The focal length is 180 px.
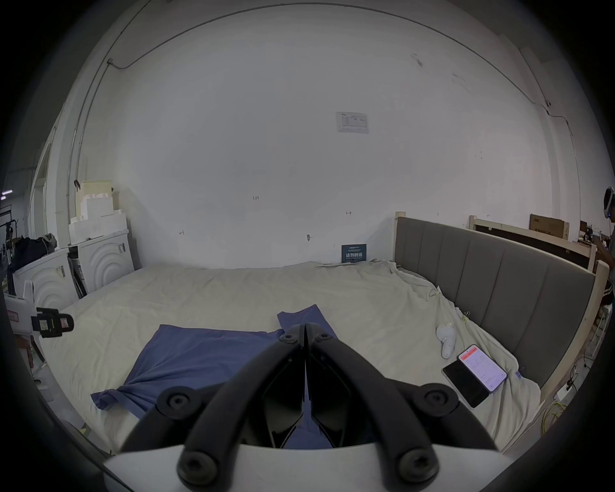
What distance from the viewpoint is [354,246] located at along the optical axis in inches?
48.75

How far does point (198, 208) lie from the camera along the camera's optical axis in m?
1.170

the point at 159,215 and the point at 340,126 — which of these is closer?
the point at 340,126

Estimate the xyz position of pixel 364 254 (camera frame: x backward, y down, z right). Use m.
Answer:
(-1.251, 0.057, 0.397)

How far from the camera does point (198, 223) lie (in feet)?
3.918

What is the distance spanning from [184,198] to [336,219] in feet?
3.776

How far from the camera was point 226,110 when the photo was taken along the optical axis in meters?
1.006

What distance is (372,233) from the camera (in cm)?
122.0

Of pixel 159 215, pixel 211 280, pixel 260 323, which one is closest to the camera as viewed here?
pixel 260 323

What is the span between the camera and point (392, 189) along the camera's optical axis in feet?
3.768

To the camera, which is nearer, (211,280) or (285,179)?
(211,280)

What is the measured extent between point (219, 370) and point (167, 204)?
1.368m

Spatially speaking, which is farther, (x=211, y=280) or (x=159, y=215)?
(x=159, y=215)

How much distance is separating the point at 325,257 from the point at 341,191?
0.463m

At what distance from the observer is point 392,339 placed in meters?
0.460

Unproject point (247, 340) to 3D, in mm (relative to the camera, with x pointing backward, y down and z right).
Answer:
(-488, 288, -183)

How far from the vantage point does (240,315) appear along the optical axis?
631 millimetres

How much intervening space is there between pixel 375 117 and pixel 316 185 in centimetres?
68.3

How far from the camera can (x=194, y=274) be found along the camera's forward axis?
3.397ft

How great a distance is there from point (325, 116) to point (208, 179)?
929 mm

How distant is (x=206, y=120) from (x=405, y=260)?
1.687 meters

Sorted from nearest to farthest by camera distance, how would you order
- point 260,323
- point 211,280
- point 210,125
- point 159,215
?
point 260,323, point 211,280, point 210,125, point 159,215

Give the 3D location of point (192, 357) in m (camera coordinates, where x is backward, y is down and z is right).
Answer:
(-0.390, 0.318, -0.330)
